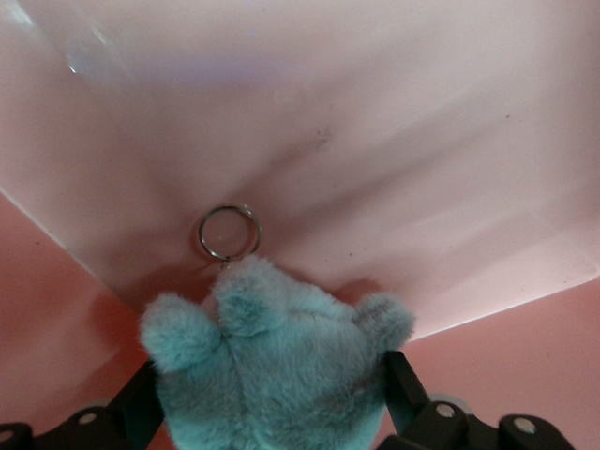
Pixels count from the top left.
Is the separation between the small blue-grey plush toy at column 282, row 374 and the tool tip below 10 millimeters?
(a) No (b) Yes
(a)
